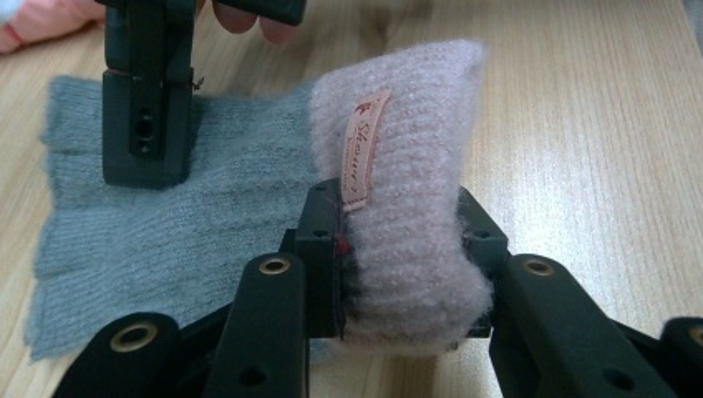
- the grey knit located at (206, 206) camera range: 110 millimetres
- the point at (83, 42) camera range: 196 millimetres
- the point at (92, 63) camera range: 187 millimetres
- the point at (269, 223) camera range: 106 millimetres
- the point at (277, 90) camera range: 160 millimetres
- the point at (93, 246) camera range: 115 millimetres
